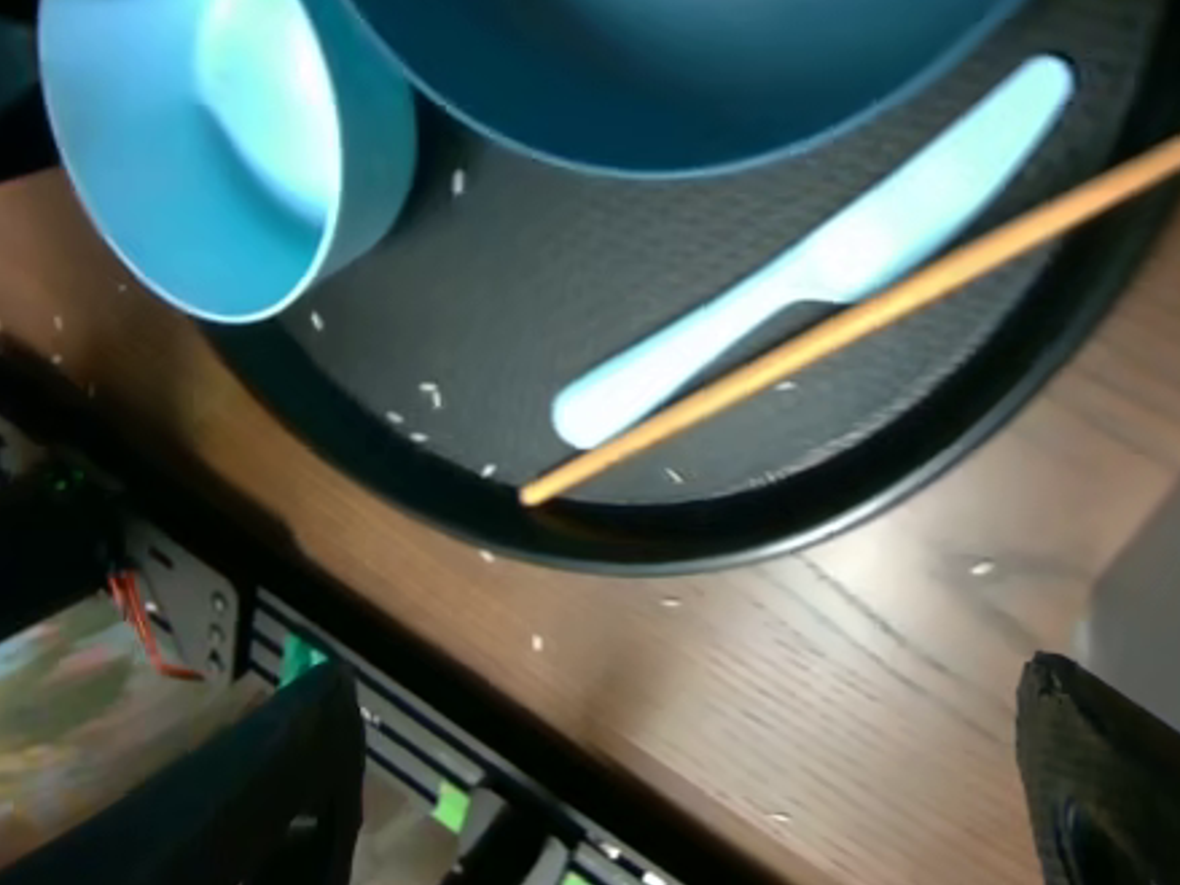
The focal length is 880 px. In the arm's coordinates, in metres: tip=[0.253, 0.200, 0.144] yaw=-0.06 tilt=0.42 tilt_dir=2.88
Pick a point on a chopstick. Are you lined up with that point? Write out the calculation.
Chopstick: pixel (1057, 219)
Spot straight below the gripper: (937, 363)
Offset right in the image ≈ 0.026 m
Offset up in the image ≈ 0.041 m
Image right, in the arm's axes = (cos(yaw), sin(yaw)) = (cos(-0.06), sin(-0.06)) = (0.998, -0.060)
Image up, in the arm's axes = (-sin(yaw), cos(yaw)) = (0.060, 0.998)
Move = offset right × image right + offset up × image up = 0.026 × (0.998, -0.060) + 0.041 × (0.060, 0.998) = (0.028, 0.039) m
Goal = tip + move = (0.253, 0.200) + (0.028, 0.039) = (0.281, 0.239) m
Length of the move = √(0.028² + 0.039²) = 0.048 m
Lined up (within 0.02 m)? 0.048 ≥ 0.02, so no
